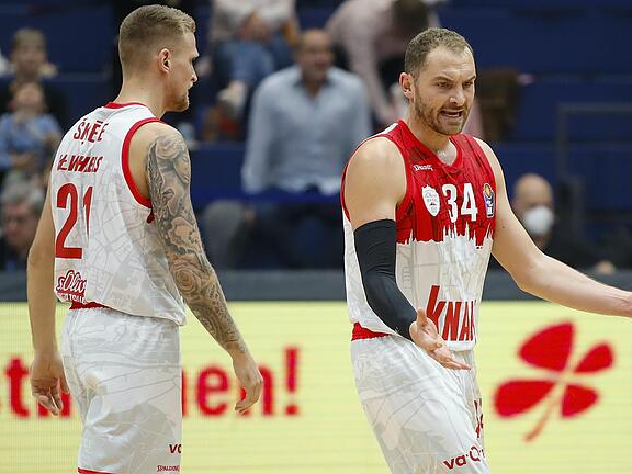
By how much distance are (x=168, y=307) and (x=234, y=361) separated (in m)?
0.29

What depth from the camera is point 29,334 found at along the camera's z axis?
13.9 metres

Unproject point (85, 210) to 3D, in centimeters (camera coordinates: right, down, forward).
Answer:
(-78, -9, 904)

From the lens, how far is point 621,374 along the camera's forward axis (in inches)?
556

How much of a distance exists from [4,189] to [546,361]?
4.58 m

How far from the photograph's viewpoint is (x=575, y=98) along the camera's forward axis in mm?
23018

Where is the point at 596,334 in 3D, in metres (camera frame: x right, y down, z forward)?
(1.47, 0.51, 14.15)

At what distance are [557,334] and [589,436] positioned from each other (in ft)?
1.85

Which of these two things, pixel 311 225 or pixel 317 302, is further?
pixel 311 225

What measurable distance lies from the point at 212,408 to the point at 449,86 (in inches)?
185

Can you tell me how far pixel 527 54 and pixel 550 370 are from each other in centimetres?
964

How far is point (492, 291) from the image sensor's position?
14.6 m

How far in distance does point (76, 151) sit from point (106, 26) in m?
13.6

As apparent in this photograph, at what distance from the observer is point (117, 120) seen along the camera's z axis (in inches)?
356

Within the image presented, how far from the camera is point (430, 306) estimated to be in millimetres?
9474

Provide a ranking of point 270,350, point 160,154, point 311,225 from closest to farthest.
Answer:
point 160,154
point 270,350
point 311,225

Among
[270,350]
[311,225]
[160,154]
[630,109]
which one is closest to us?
[160,154]

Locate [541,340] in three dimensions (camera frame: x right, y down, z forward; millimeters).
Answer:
(1181, 543, 14095)

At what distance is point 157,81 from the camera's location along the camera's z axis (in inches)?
365

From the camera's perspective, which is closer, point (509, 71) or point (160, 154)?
point (160, 154)

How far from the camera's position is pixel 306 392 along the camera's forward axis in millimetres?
13829

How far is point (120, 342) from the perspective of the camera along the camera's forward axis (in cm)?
896

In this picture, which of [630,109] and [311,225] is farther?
[630,109]
